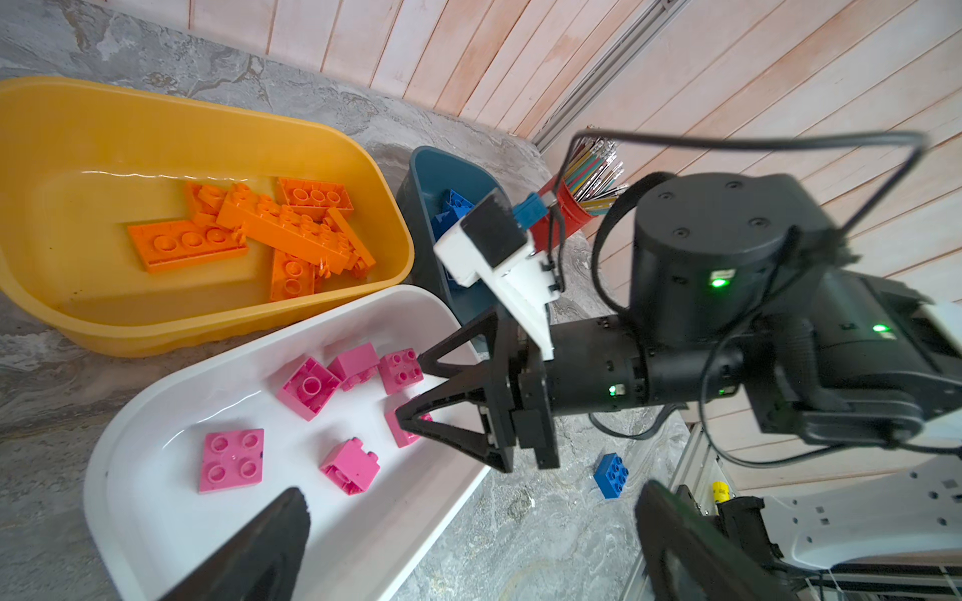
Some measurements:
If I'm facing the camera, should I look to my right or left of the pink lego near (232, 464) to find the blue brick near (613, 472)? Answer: left
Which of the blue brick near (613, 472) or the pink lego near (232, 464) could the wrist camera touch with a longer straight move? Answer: the blue brick
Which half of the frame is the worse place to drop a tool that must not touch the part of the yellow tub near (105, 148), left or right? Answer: left
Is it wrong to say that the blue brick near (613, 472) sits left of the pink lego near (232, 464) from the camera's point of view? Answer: yes
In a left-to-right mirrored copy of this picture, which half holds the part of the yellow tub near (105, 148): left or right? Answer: right
